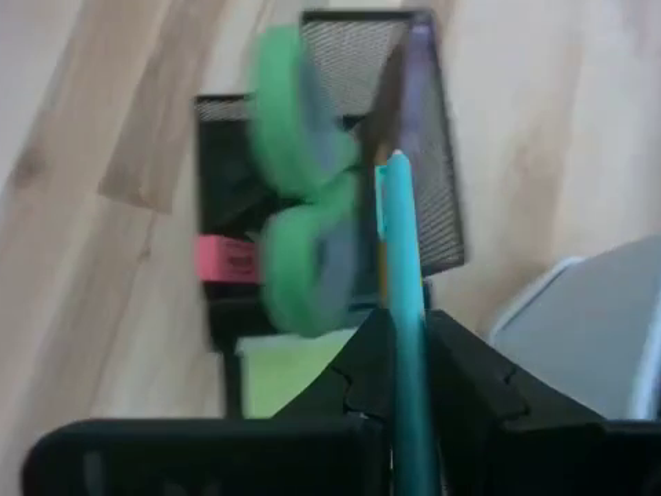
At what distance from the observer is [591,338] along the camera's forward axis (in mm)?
158

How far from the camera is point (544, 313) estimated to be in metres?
0.21

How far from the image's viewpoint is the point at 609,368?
5.47 inches

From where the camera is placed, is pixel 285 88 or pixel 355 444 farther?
pixel 285 88

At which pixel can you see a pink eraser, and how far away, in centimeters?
(226, 258), 22.9 centimeters

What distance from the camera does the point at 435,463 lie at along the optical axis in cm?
8.0

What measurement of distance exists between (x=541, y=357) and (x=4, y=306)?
0.864ft

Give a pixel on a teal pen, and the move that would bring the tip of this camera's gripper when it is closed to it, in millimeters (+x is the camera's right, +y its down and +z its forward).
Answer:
(405, 331), offset (-3, -1, -14)

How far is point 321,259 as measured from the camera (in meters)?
0.12

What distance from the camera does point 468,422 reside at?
0.222 ft

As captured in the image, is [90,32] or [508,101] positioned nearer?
[90,32]

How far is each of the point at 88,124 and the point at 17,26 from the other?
0.07 meters

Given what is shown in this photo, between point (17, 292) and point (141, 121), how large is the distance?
0.11m

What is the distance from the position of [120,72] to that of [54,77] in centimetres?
3.4

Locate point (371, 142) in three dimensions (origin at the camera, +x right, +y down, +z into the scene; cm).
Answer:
(1.4, -3.5, 15.0)

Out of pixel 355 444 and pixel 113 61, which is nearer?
pixel 355 444

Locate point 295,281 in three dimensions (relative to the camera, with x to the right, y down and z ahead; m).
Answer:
(-0.008, 0.008, 0.107)

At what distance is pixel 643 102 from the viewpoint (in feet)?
0.96

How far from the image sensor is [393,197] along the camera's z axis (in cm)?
11.6
